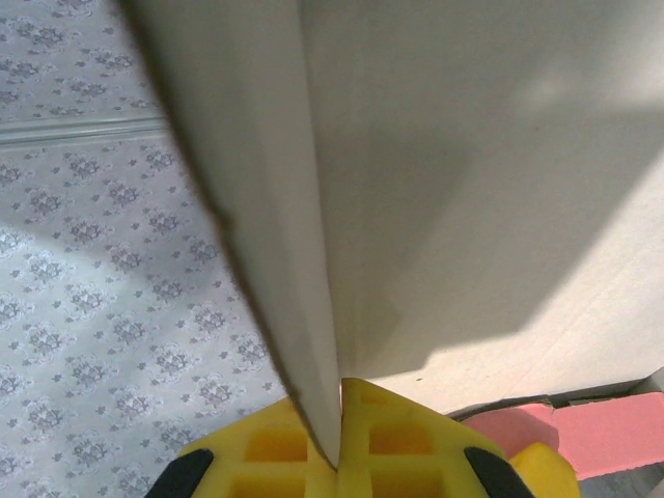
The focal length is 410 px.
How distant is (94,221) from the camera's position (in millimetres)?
684

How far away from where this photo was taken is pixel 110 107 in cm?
67.4

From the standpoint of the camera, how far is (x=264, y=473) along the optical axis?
0.192ft

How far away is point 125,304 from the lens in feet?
2.162

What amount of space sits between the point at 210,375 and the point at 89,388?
0.186 meters

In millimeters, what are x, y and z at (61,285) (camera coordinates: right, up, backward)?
(-446, -60, -659)

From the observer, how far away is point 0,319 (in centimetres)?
64.2

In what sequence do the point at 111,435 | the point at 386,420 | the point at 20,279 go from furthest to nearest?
the point at 20,279 > the point at 111,435 > the point at 386,420

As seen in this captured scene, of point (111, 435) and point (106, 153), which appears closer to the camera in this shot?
point (111, 435)

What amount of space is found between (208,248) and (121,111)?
28.0 cm

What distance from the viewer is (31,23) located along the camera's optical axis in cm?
49.4

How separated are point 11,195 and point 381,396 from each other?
829mm

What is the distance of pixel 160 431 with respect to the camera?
24.51 inches

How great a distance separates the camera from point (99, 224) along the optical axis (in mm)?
683

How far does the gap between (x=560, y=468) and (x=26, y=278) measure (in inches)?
30.69

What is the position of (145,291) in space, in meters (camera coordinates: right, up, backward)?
(-0.310, -0.069, -0.666)

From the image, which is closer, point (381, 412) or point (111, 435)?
point (381, 412)

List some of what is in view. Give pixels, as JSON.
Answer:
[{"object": "paper box", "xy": [488, 209]}]
